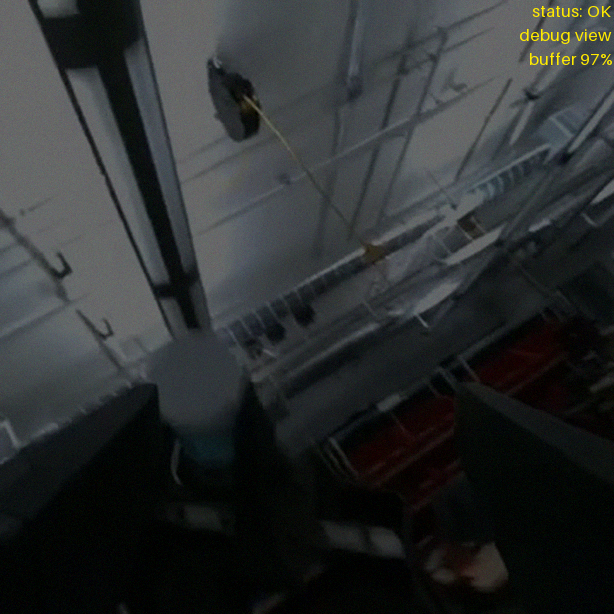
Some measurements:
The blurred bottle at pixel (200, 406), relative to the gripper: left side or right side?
left

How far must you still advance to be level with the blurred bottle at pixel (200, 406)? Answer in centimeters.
3.5

